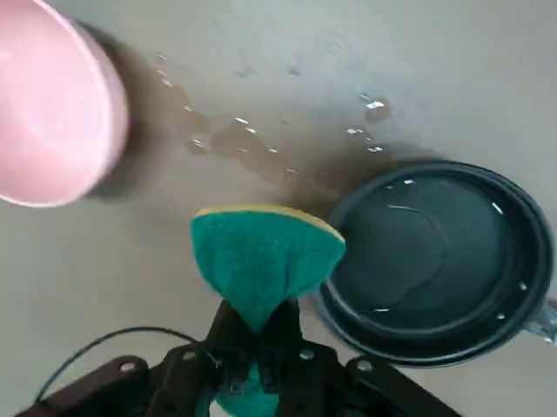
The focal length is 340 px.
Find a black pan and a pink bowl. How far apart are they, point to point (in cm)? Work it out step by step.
Black pan: pixel (441, 275), depth ≈ 25.9 cm
Pink bowl: pixel (63, 95), depth ≈ 25.0 cm
Difference across the image ≈ 31.9 cm
Depth difference = 25.9 − 25.0 = 0.9 cm
Distance = √(difference across the image² + depth difference²) = √(31.9² + 0.9²) = 31.9 cm
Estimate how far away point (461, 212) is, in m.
0.241
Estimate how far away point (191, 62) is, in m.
0.237
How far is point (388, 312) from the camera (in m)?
0.275
